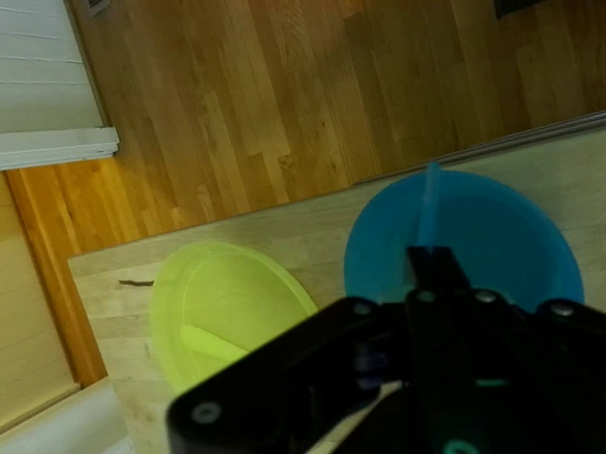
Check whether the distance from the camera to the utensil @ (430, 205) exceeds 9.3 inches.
No.
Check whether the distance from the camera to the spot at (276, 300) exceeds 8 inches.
Yes.
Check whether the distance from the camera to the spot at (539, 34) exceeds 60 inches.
No.
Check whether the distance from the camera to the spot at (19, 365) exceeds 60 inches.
Yes.
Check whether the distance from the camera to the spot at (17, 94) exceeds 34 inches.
Yes.
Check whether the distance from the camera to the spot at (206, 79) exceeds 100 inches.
No.
